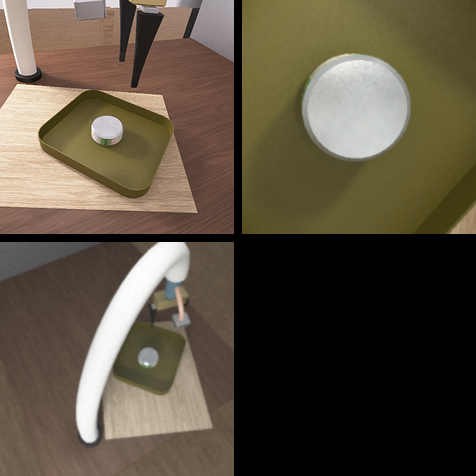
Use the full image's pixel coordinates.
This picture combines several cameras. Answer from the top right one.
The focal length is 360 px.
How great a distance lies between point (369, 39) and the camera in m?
0.31

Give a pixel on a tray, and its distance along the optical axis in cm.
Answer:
(263, 58), 29.8 cm

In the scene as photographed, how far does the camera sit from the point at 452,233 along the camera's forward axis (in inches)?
14.35

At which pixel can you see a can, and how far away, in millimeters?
(355, 107), 285 millimeters

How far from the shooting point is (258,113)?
306mm

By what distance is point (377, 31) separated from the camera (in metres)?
0.31
